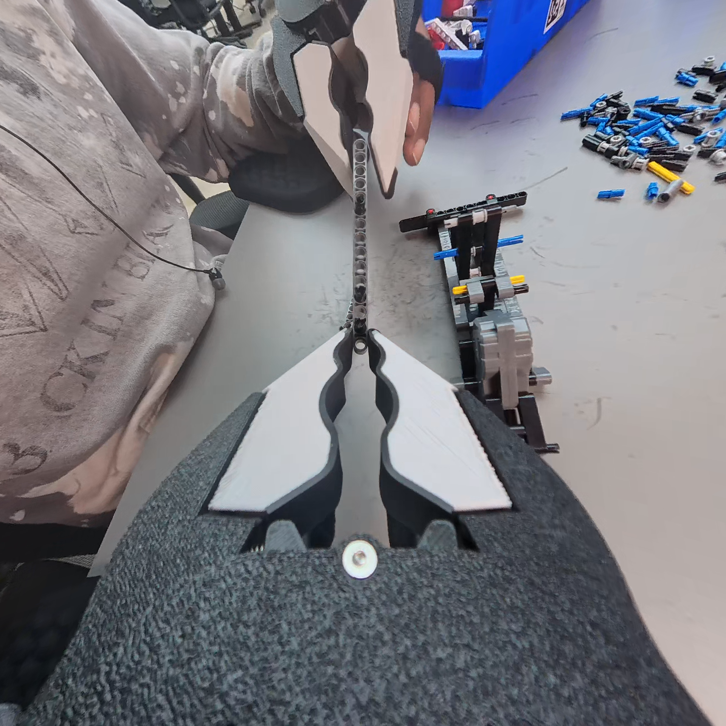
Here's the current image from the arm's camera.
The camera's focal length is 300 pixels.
Q: How far does the long grey beam near (359, 243) lie from the point of view of this shot in inches? Reply in plain English.
A: The long grey beam near (359, 243) is at a depth of 6.4 inches.
Q: Distance to the yellow axle near (668, 177) exceeds distance to the half-built chassis near (491, 314) by how much in inches? Reply in plain English.
A: In this image, the yellow axle near (668, 177) is behind the half-built chassis near (491, 314) by roughly 2.1 inches.
Q: Compute the depth of the blue bin near (495, 51) in camera coordinates. Use inches. Reply in plain English.
A: The blue bin near (495, 51) has a depth from the camera of 11.3 inches.
